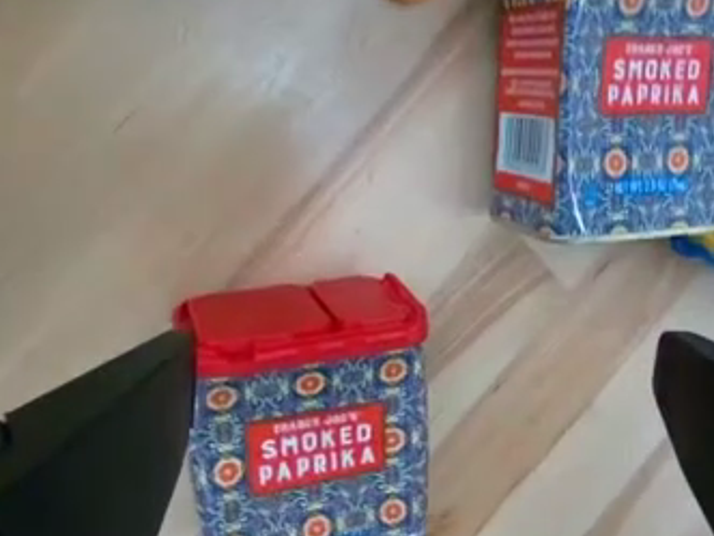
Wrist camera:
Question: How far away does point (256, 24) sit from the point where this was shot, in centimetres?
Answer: 19.6 centimetres

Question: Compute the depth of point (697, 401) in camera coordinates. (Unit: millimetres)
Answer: 95 millimetres

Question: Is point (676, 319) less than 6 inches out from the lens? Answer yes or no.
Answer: no

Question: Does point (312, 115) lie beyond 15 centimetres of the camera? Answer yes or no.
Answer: yes

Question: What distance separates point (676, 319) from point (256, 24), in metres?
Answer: 0.199 metres

